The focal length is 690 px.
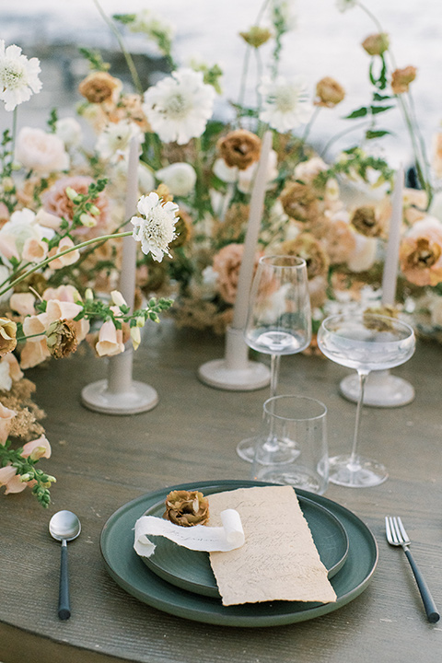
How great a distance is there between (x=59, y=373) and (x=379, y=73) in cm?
81

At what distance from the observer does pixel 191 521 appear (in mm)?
721

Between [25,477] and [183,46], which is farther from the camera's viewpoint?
[183,46]

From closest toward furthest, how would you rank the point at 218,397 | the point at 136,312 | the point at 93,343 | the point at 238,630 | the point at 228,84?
the point at 238,630 < the point at 136,312 < the point at 93,343 < the point at 218,397 < the point at 228,84

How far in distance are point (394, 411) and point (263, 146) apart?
49cm

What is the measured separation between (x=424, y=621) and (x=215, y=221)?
0.90m

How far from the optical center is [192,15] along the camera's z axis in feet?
9.95

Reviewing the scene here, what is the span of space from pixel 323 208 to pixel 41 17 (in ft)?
7.39

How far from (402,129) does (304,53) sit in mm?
545

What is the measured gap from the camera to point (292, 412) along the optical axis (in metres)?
0.84

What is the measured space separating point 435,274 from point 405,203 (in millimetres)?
200

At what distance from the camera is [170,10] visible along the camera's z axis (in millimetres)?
3066

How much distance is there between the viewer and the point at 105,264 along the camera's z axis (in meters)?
1.26

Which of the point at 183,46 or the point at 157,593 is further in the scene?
the point at 183,46

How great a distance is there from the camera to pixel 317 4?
2.89 metres

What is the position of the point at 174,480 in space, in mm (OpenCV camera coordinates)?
(-60, 193, 895)

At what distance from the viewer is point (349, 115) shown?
130 centimetres

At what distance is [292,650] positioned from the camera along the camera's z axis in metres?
0.61

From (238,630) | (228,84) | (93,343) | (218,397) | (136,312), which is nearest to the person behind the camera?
(238,630)

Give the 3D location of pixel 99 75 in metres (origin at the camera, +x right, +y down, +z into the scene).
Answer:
(-0.22, -0.47, 1.26)

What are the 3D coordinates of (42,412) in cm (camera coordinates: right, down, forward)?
(-24, 11, 93)

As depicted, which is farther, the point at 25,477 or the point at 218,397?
the point at 218,397

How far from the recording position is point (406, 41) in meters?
2.95
